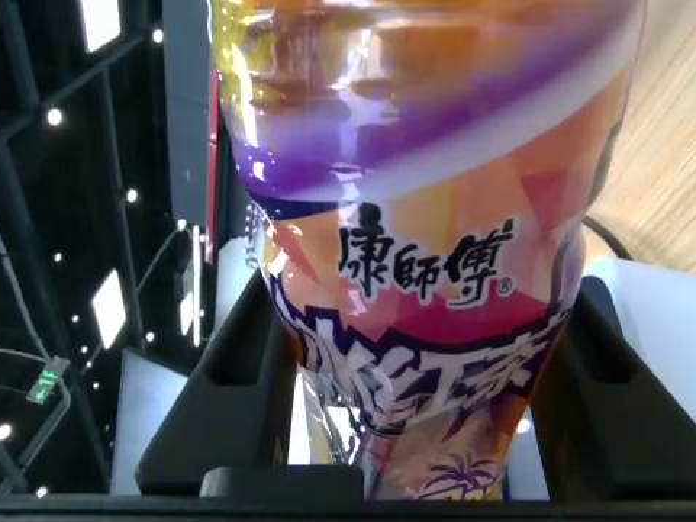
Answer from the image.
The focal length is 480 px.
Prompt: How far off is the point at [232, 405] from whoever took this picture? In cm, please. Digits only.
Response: 7.7

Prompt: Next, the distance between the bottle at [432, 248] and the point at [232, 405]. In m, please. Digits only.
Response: 0.040

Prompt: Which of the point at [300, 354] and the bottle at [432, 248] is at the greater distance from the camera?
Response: point at [300, 354]

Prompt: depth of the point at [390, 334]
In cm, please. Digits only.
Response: 7.3

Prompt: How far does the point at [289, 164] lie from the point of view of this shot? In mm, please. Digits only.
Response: 64

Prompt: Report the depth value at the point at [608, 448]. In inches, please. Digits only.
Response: 2.6

